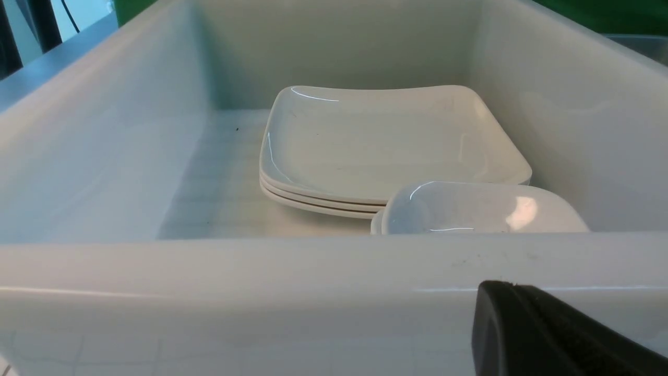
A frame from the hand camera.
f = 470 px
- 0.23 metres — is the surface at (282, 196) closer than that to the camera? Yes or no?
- no
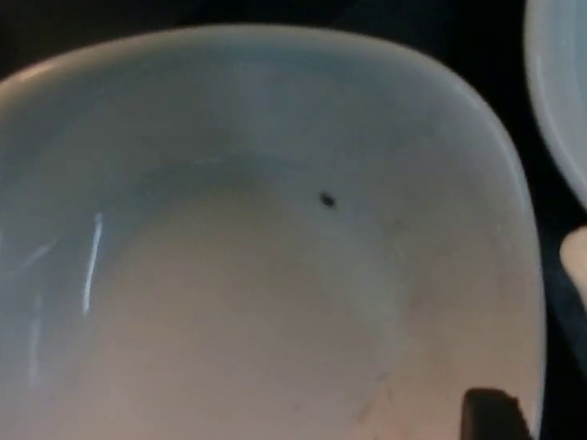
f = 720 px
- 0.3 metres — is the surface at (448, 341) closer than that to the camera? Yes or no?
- yes
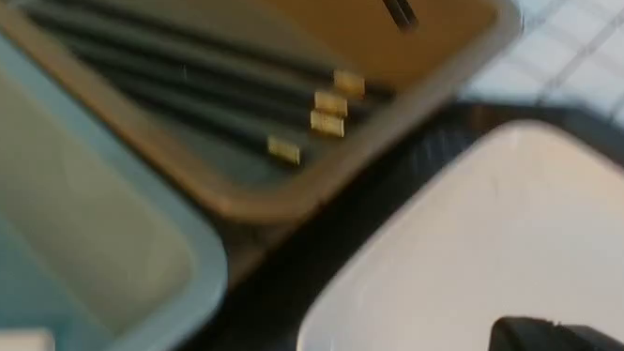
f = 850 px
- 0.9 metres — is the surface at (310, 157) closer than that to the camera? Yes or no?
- yes
